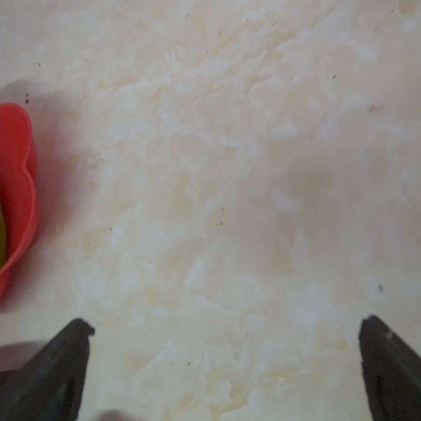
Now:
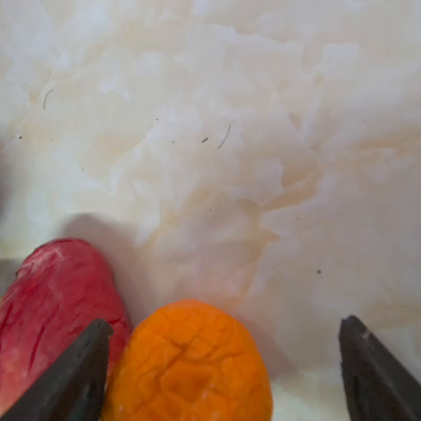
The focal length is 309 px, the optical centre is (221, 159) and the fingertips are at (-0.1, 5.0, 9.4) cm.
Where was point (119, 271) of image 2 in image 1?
out of view
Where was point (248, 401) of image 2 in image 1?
out of view
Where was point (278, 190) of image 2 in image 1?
[228, 400]
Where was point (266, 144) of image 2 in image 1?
[222, 370]
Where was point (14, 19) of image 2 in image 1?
[81, 273]
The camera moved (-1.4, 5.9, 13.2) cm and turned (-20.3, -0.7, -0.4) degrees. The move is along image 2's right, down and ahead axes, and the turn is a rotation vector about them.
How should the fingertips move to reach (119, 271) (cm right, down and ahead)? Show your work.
Match in image 1: out of view, so can't triangulate
Depth ~ 13.5 cm
Right of the camera ~ -4.5 cm
Down from the camera ~ 4.6 cm
From the fingertips = (right, down, depth) - fingertips = (-4.5, 4.6, 13.5) - (-0.1, 5.0, 9.4) = (-4.4, -0.4, 4.1) cm
If I closed now, would that point be between the fingertips? no
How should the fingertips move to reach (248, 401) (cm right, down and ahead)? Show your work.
Match in image 1: out of view, so can't triangulate
Depth ~ 8.6 cm
Right of the camera ~ 0.7 cm
Down from the camera ~ 6.3 cm
From the fingertips = (right, down, depth) - fingertips = (0.7, 6.3, 8.6) - (-0.1, 5.0, 9.4) = (0.8, 1.3, -0.8) cm
If I closed now, would that point be between the fingertips? yes
